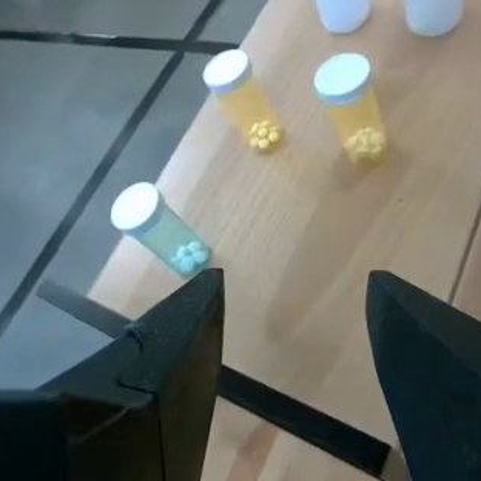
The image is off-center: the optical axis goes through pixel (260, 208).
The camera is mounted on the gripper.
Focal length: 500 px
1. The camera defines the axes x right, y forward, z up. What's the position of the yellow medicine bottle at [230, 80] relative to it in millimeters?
(-15, 260, 66)
